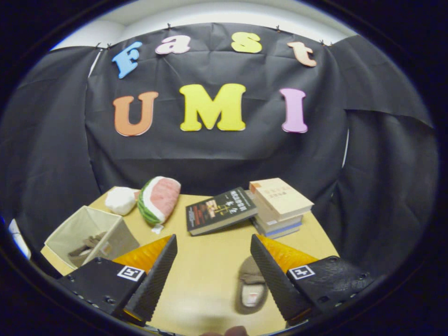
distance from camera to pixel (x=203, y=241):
46.6 centimeters.
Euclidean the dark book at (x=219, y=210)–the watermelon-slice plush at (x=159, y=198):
24.2 centimeters.
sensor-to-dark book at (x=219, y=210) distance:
53.6 centimeters.
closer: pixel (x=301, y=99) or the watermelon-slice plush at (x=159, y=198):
The watermelon-slice plush at (x=159, y=198).
